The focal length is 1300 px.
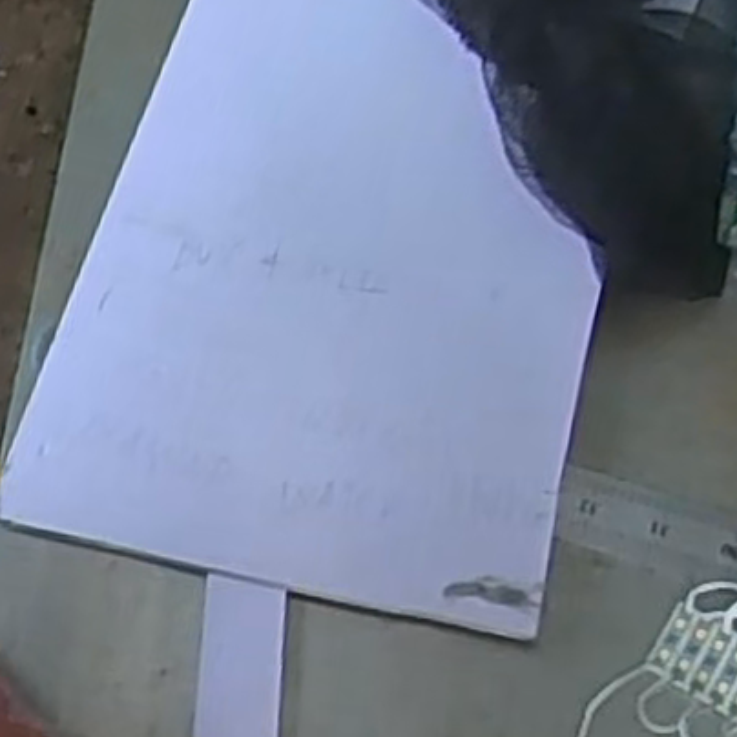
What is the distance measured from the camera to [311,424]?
48.6 cm

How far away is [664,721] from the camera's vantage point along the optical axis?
1.435ft

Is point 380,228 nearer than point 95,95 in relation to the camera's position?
Yes

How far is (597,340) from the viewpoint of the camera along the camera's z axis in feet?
1.656

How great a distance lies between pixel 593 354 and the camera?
50.3 centimetres

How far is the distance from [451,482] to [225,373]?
0.314ft

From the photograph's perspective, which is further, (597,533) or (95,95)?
(95,95)

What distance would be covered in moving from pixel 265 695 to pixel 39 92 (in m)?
1.239

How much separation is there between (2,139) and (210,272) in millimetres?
1080

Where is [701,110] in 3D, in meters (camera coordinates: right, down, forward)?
(0.133, -0.104, 0.527)

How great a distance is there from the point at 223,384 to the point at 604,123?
182mm

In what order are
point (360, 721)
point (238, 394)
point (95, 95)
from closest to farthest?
point (360, 721)
point (238, 394)
point (95, 95)

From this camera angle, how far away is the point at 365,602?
18.08 inches

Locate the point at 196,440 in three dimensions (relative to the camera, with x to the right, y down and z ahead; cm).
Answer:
(-6.4, 2.7, 48.5)

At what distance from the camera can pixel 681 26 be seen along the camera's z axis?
0.532 m

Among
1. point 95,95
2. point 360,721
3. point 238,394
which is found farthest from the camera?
point 95,95

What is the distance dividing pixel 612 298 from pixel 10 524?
24.4 centimetres

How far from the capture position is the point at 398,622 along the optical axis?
1.498 ft

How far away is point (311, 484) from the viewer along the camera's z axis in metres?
0.477

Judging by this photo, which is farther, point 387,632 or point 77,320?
point 77,320

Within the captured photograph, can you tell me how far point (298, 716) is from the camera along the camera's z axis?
17.36 inches

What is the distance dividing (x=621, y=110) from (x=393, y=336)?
0.421 feet

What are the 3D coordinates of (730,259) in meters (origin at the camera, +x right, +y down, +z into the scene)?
(0.141, -0.043, 0.518)
